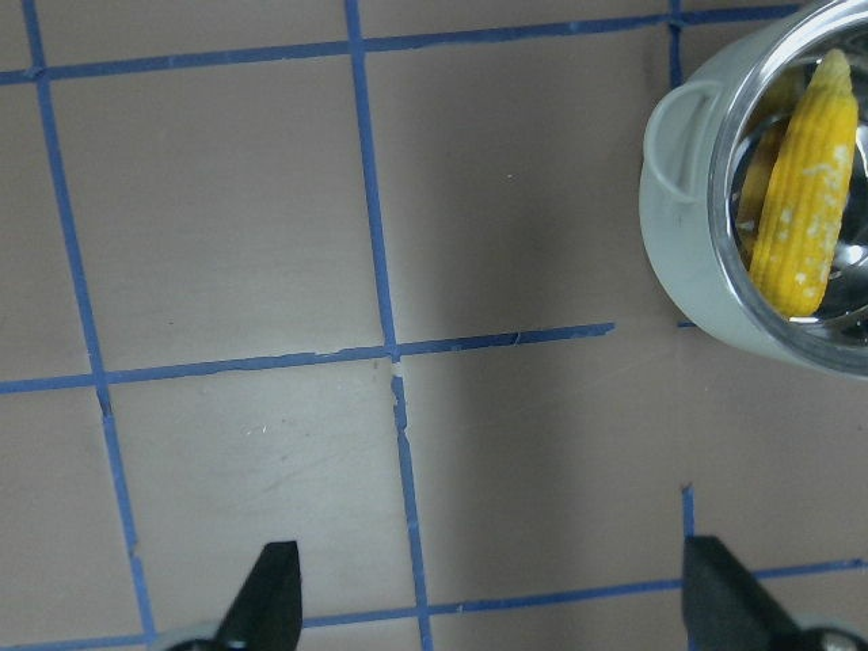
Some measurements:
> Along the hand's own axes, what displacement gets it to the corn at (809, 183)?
Right 23.7 centimetres, then up 12.4 centimetres, then forward 28.2 centimetres.
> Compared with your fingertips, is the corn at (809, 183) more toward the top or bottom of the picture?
Top.
